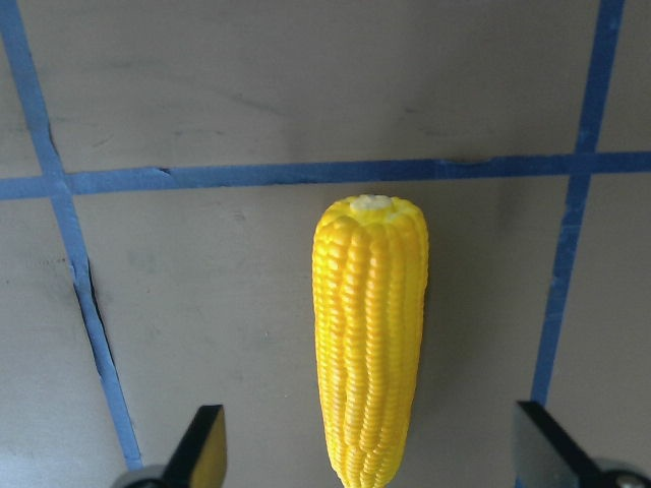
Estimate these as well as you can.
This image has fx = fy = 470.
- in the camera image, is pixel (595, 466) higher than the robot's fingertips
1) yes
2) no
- 2) no
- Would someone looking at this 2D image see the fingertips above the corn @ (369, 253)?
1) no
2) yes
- 1) no
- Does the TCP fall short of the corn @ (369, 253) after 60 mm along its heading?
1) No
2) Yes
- 1) No
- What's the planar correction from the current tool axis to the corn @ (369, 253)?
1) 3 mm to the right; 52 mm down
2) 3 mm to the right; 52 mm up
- 2) 3 mm to the right; 52 mm up
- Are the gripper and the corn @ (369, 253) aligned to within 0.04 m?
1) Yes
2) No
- 2) No
